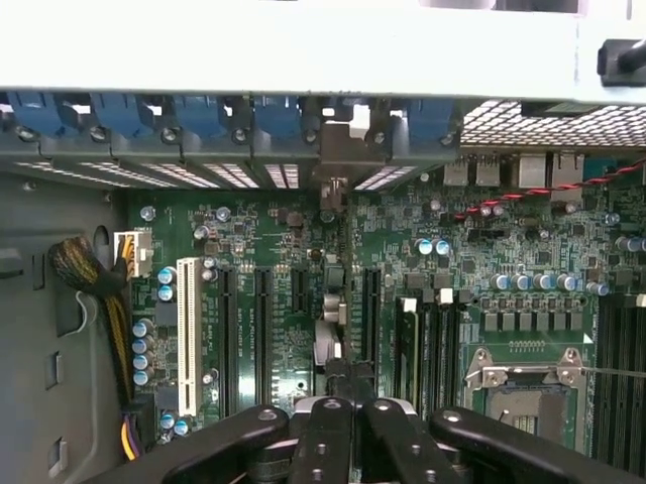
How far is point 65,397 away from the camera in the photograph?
0.174 meters

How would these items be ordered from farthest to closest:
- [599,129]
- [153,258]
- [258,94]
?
[153,258], [599,129], [258,94]

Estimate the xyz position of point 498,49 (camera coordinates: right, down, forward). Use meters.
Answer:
(0.035, -0.039, 0.078)

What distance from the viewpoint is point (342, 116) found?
0.115 m

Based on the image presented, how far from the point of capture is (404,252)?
0.755 ft

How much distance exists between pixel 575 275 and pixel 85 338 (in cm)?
27.2

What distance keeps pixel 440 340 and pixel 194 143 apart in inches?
6.92

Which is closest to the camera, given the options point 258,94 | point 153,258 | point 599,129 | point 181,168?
point 258,94

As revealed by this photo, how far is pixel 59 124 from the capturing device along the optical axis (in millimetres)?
104

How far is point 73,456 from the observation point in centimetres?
18.1

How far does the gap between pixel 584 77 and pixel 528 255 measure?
17.4 centimetres

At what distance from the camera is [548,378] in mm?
237

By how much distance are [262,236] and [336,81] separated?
15.6 cm

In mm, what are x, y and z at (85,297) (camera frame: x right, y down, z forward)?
(-107, 23, 178)

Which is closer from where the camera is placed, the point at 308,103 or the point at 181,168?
the point at 308,103

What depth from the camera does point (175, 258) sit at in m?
0.223

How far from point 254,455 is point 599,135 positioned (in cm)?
18.8

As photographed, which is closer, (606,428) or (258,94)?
(258,94)

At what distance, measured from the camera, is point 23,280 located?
0.147m

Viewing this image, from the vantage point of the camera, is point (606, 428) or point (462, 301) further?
point (606, 428)

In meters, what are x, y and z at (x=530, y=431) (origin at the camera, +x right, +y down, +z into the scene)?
(0.126, 0.112, 0.239)

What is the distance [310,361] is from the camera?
9.05 inches

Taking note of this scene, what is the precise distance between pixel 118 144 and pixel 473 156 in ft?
0.573
